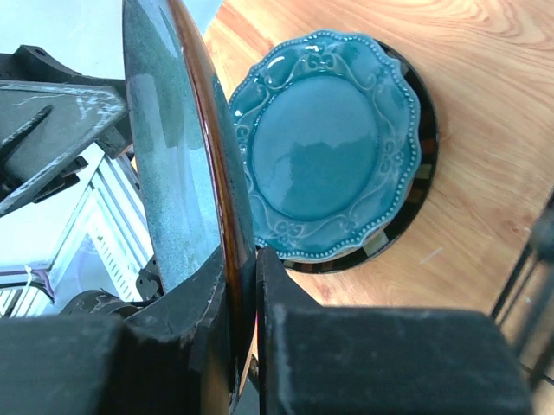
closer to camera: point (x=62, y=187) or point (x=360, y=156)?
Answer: point (x=62, y=187)
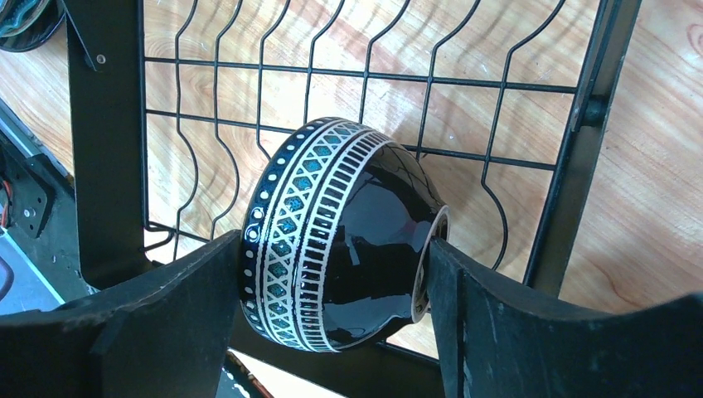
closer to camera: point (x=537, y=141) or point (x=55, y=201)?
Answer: point (x=537, y=141)
